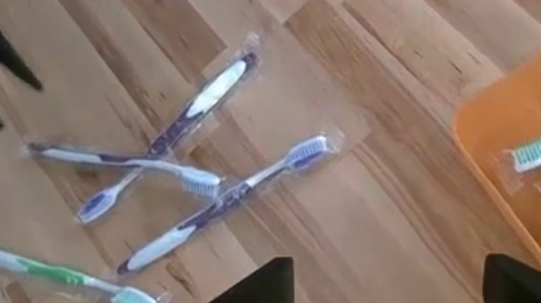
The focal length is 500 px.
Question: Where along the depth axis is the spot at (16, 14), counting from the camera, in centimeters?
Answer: 50.6 centimeters

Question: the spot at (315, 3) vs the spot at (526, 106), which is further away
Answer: The spot at (315, 3)

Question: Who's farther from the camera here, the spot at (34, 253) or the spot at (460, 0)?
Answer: The spot at (34, 253)

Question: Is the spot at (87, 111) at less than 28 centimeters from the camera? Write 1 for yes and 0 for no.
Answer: 0

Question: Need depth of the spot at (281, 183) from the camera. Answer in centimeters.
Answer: 36.9 centimeters

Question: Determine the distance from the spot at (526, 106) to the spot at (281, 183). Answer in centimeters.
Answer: 17.8 centimeters

